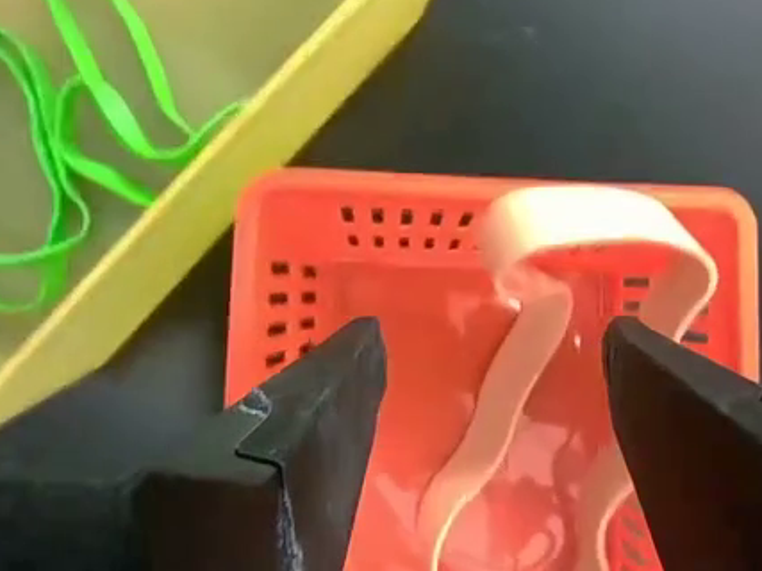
viewer distance to the orange basket at pixel column 354, row 239 (millimetres):
156
the orange basket at pixel column 354, row 239 left or right of hand:
left
